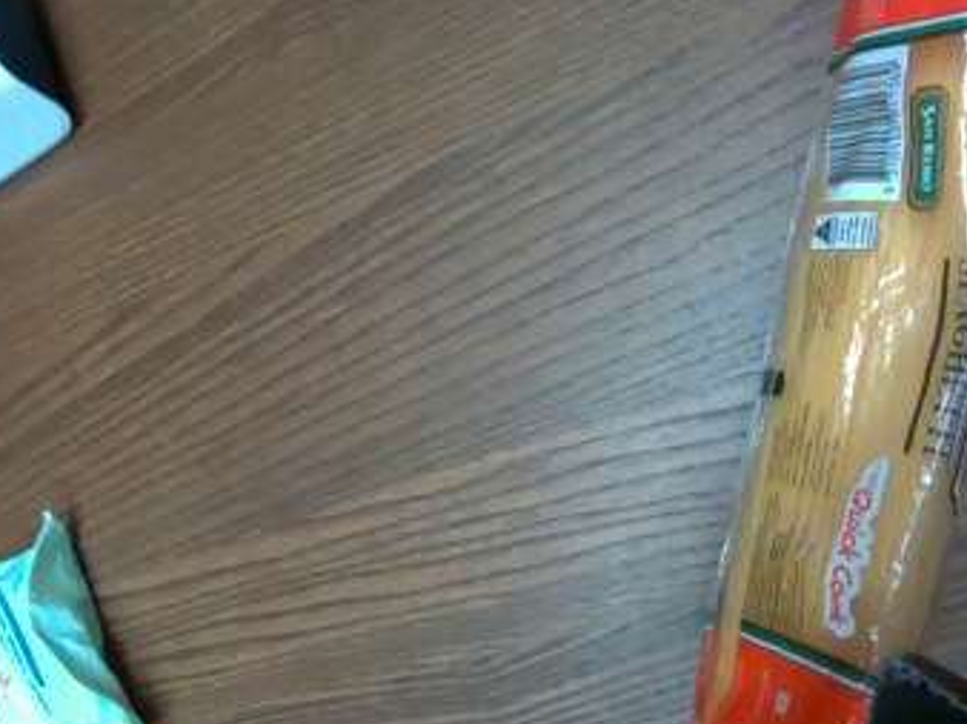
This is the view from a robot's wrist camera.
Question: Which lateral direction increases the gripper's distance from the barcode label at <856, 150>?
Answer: left

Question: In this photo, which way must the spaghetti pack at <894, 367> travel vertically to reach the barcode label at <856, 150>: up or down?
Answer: up

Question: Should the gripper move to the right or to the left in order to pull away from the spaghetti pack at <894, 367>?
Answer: left

